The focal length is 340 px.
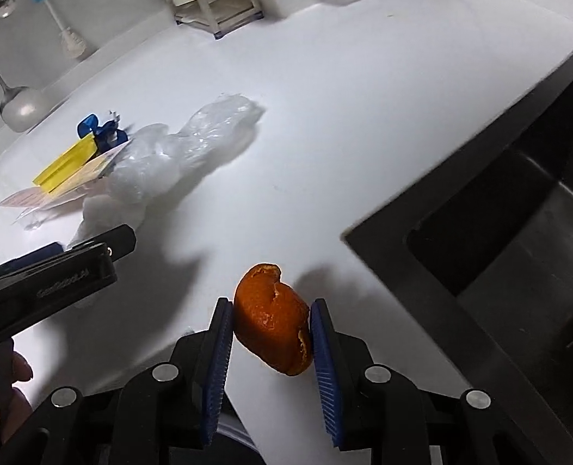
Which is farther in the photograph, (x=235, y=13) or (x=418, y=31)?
(x=235, y=13)

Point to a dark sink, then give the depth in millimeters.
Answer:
[512, 210], 171 millimeters

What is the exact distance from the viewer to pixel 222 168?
239 millimetres

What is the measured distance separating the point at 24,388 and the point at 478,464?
0.906 ft

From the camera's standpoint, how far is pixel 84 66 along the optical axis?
493mm

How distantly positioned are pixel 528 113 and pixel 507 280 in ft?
0.47

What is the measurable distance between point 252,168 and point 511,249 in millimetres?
176

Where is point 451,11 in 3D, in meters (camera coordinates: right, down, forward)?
(0.211, -0.276, 0.315)

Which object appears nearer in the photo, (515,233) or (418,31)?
(515,233)

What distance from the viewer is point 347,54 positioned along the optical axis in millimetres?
293

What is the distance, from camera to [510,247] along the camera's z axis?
0.522 feet

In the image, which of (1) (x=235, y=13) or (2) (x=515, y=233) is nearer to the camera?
(2) (x=515, y=233)

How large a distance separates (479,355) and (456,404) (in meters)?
0.07

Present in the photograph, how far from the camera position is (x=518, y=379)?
11.4 cm

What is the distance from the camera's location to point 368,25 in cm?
32.6

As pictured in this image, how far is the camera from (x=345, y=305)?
16.0 cm

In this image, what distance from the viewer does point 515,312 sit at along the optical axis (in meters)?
0.14

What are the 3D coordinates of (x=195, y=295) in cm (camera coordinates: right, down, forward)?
(-5.2, 3.6, 18.5)
